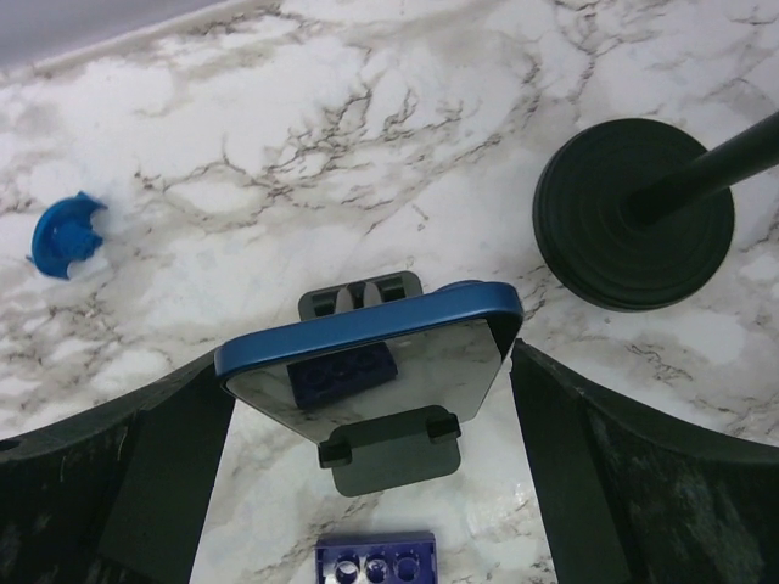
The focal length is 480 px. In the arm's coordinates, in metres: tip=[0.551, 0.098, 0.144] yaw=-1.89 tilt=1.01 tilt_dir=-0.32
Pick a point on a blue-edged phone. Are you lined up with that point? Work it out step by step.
Blue-edged phone: at (323, 374)
Going straight down, the gripper lands at: (373, 357)
Error right in the picture ≈ -0.010 m
Error up in the picture ≈ -0.004 m
Picture right, in the arm's axes = (cos(yaw), sin(yaw)) = (cos(-1.89), sin(-1.89)) = (-0.314, -0.949)
Picture up, in the arm's axes = (-sin(yaw), cos(yaw)) = (0.949, -0.314)
Move = error right × picture right + error up × picture up = -0.010 × (-0.314, -0.949) + (-0.004) × (0.949, -0.314) = (-0.001, 0.011) m
Goal = tip + move = (0.551, 0.098) + (-0.001, 0.011) = (0.550, 0.109) m
Distance to move = √((-0.001)² + 0.011²) = 0.011 m
Lined up (within 0.02 m)? 0.011 < 0.02, so yes
